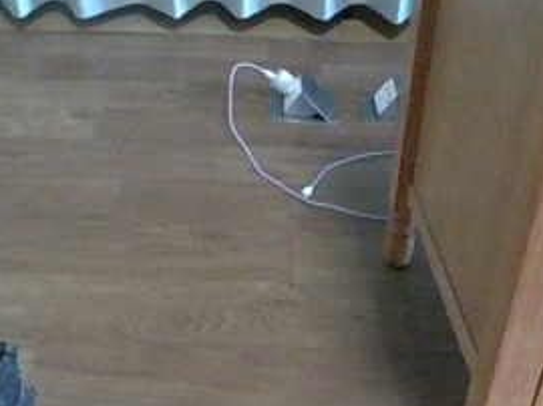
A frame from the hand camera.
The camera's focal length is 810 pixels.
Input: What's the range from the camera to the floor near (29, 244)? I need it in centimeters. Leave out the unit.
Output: 105
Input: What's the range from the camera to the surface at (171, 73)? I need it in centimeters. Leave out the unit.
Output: 154
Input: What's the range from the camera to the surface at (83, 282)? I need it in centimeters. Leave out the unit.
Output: 98
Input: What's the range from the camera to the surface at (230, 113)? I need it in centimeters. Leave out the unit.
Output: 139
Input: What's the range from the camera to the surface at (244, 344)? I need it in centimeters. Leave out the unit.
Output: 89
